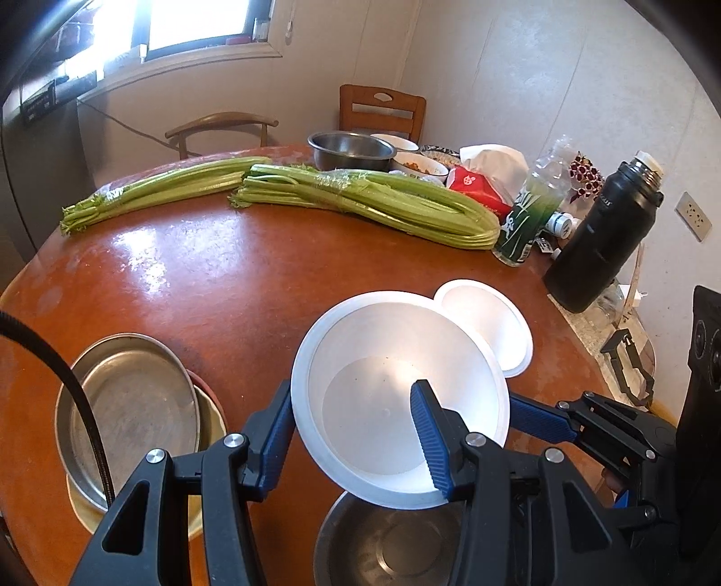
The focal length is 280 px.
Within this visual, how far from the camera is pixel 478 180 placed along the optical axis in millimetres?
400

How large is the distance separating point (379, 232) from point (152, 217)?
358 millimetres

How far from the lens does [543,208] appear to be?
12.19 inches

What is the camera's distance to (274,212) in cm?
36.7

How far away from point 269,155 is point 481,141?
0.81m

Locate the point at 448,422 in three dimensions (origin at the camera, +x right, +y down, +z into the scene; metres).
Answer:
(0.031, 0.038, 0.088)

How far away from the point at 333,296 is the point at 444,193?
22.5 centimetres

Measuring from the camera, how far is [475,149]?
1.264 feet

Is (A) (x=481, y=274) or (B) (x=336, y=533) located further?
(A) (x=481, y=274)

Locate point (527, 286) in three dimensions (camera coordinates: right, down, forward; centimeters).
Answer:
(26.6, -4.4, 37.6)

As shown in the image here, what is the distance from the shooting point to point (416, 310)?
150mm

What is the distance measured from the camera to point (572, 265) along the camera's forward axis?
332 millimetres

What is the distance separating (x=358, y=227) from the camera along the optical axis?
376 mm

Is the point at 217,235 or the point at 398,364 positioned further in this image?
the point at 217,235

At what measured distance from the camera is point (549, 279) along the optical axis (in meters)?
0.38

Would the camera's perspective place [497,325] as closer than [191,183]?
Yes

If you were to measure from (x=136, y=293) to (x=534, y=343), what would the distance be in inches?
19.29

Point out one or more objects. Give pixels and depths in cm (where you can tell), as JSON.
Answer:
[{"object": "steel plate", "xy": [131, 406], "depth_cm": 14.8}, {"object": "steel basin", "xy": [349, 149]}, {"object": "tissue pack", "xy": [482, 180], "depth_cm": 39.9}, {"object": "white bowl", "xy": [379, 397], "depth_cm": 15.5}, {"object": "black flask", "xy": [604, 244]}, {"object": "green bottle", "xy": [527, 217], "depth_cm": 33.1}]
